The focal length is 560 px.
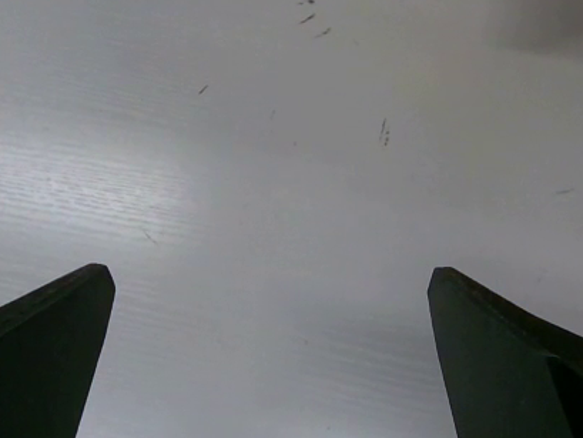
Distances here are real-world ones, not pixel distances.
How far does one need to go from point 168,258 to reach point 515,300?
21.5cm

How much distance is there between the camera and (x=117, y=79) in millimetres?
347

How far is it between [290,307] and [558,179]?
0.612 feet

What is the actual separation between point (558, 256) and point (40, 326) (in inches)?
12.68

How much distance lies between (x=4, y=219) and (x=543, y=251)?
33.4cm

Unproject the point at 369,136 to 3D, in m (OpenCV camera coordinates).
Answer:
(0.049, -0.052, 0.349)

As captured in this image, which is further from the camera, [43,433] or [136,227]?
[136,227]

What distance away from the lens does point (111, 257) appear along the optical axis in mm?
342

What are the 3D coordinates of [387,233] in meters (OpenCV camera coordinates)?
(0.059, 0.009, 0.347)

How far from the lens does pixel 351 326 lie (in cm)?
34.4

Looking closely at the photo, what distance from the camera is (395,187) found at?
0.348 meters

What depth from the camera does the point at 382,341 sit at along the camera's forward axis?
1.128 ft

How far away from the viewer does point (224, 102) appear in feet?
1.141

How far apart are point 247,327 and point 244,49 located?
173 millimetres

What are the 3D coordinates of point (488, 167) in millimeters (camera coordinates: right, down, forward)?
(123, -32, 350)

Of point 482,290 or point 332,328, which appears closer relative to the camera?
point 482,290

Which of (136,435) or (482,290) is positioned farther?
(136,435)

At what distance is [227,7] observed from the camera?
0.351 m

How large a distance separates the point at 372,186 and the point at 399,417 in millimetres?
142

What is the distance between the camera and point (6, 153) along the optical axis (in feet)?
1.127

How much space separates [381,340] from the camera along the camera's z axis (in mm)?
344
